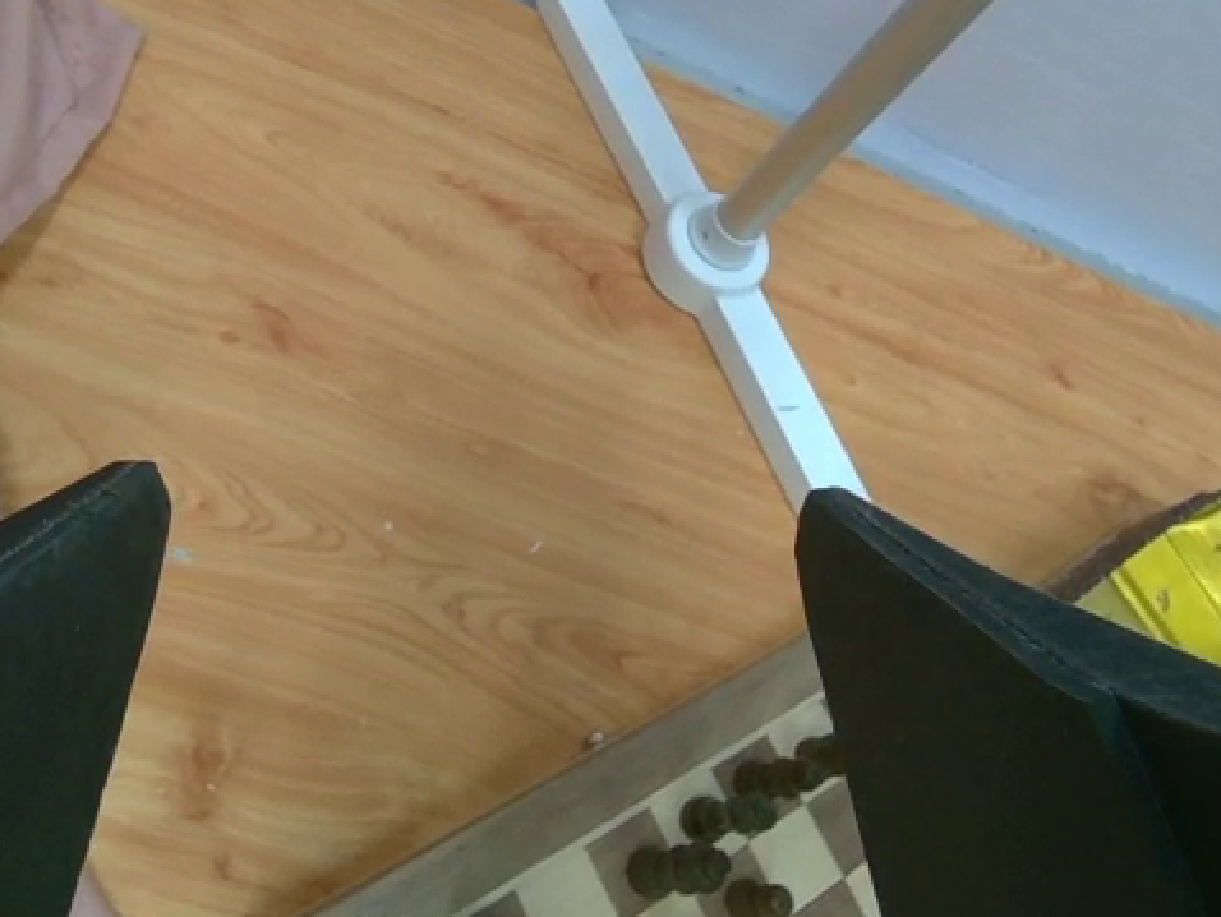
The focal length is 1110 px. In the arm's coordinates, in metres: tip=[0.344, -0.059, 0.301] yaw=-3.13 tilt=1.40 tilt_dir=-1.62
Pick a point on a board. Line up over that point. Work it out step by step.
Board: at (527, 872)
Where the gripper would land: (207, 795)
Error right in the picture ≈ 0.112 m
Error up in the picture ≈ -0.021 m
Picture right, in the arm's axes = (cos(yaw), sin(yaw)) = (cos(-3.13), sin(-3.13)) = (-1.000, -0.012)
Picture up, in the arm's axes = (-sin(yaw), cos(yaw)) = (0.012, -1.000)
Move = error right × picture right + error up × picture up = 0.112 × (-1.000, -0.012) + (-0.021) × (0.012, -1.000) = (-0.112, 0.020) m
Goal = tip + move = (0.344, -0.059) + (-0.112, 0.020) = (0.232, -0.039) m
Distance to move = √((-0.112)² + 0.020²) = 0.114 m
Lined up before moving (within 0.02 m)? 0.114 ≥ 0.02, so no
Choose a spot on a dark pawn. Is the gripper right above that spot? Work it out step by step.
Dark pawn: at (759, 902)
Where the gripper would land: (207, 795)
Error right in the picture ≈ 0.196 m
Error up in the picture ≈ -0.029 m
Picture right, in the arm's axes = (cos(yaw), sin(yaw)) = (cos(-3.13), sin(-3.13)) = (-1.000, -0.012)
Picture up, in the arm's axes = (-sin(yaw), cos(yaw)) = (0.012, -1.000)
Move = error right × picture right + error up × picture up = 0.196 × (-1.000, -0.012) + (-0.029) × (0.012, -1.000) = (-0.196, 0.027) m
Goal = tip + move = (0.344, -0.059) + (-0.196, 0.027) = (0.148, -0.032) m
Distance to move = √((-0.196)² + 0.027²) = 0.198 m
Lined up (within 0.02 m)? 0.198 ≥ 0.02, so no
